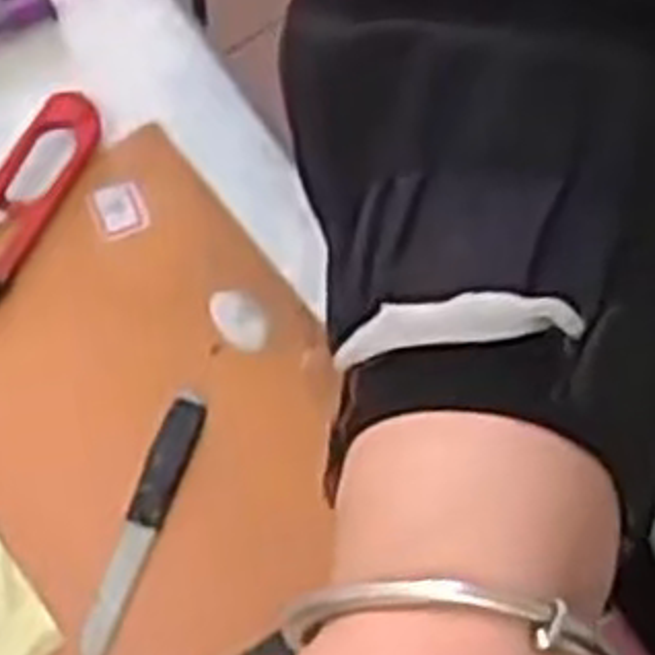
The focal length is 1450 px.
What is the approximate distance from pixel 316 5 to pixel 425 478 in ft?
0.336

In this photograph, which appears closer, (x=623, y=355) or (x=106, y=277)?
(x=623, y=355)

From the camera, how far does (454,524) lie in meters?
0.237

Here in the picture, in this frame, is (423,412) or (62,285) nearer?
(423,412)

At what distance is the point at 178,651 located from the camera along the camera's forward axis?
0.382 m

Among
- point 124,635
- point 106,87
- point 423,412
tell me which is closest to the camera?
point 423,412

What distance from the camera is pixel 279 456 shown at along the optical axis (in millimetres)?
402

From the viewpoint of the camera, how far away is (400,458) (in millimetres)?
249

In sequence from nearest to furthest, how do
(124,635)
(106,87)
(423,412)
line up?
(423,412) → (124,635) → (106,87)

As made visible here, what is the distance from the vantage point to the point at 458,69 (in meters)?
0.273

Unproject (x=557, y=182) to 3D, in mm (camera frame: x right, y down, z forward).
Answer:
(42, -26, 265)

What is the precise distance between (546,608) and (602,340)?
0.050 meters

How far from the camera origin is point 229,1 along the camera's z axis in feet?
3.981

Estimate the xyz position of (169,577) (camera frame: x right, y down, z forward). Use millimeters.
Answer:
(-43, 68, 390)

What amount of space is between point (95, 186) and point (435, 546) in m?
0.222

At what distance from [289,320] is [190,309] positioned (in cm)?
2.9

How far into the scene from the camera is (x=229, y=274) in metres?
0.422

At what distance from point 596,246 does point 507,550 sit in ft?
0.193

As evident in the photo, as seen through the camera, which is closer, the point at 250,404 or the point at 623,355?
the point at 623,355

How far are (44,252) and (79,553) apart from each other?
3.45 inches

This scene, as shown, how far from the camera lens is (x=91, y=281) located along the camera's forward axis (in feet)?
1.371

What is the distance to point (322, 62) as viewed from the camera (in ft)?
0.953

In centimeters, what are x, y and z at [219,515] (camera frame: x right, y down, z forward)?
(-3.0, 5.2, 39.6)
